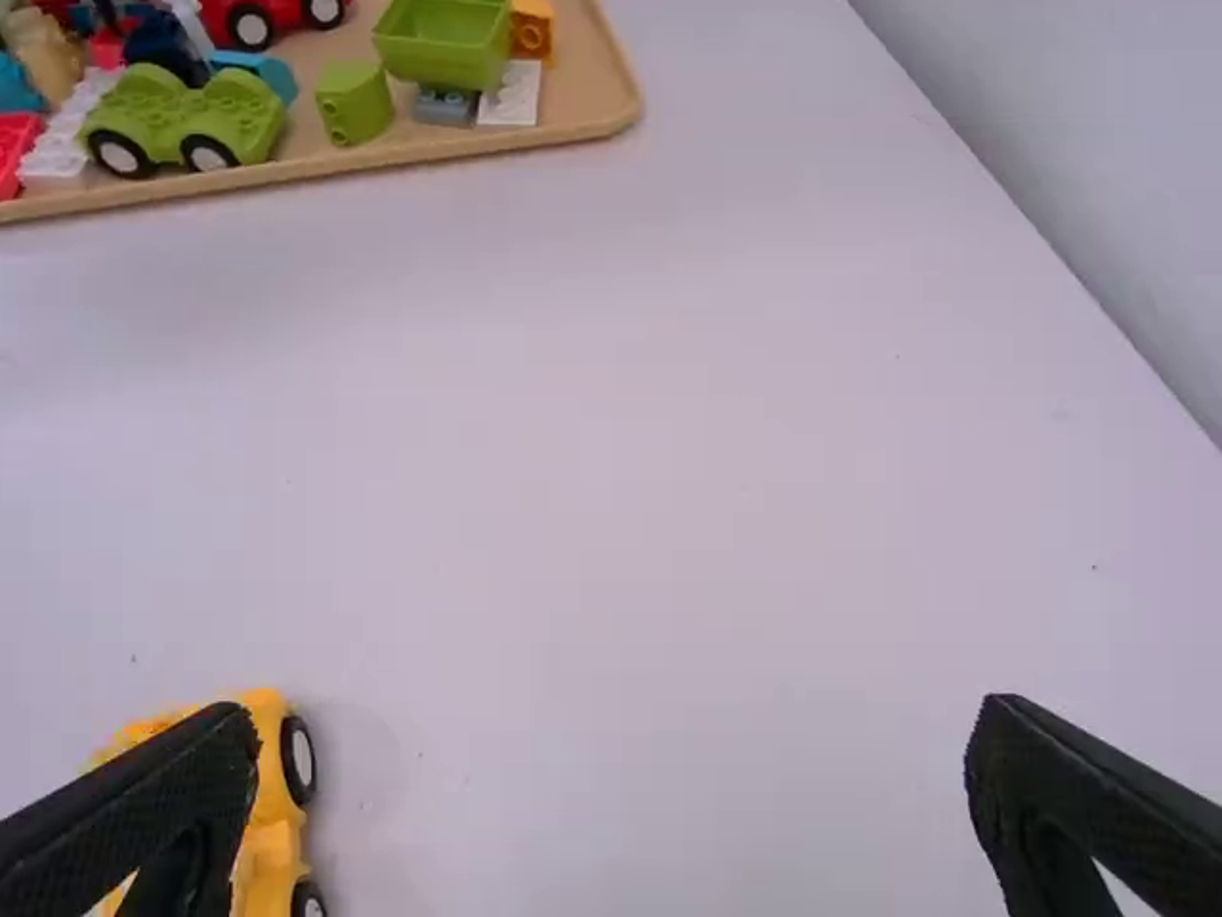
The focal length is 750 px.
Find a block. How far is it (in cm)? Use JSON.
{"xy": [510, 106], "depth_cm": 42.2}
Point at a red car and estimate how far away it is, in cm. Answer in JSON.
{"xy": [249, 37], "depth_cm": 45.5}
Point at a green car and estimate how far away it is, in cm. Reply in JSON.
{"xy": [149, 123], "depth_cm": 37.8}
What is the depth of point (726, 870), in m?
0.228
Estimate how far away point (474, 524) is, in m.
0.291
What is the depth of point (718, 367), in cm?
33.6
